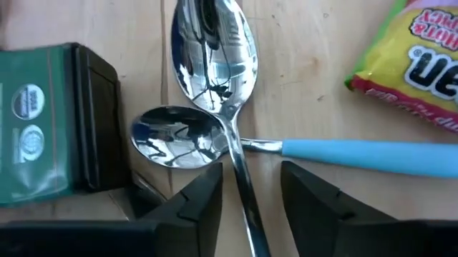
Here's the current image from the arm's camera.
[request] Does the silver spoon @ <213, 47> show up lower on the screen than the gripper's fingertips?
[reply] No.
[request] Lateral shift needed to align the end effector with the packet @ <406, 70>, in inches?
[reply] Estimate: 2.4in to the right.
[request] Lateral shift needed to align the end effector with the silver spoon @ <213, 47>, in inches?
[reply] Estimate: 0.7in to the left.
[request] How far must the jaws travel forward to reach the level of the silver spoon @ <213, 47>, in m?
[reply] Close to 0.017m.
